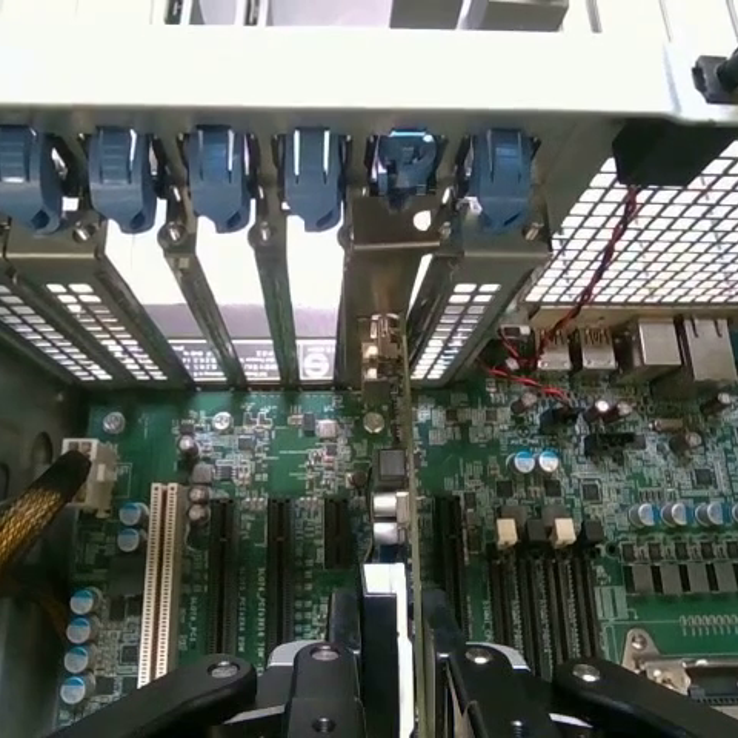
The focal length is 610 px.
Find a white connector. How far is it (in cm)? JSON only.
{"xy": [93, 498], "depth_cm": 20.8}
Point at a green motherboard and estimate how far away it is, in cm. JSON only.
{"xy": [671, 588], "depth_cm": 21.6}
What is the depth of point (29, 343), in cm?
18.3
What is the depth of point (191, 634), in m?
0.21
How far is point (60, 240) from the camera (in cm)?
13.3
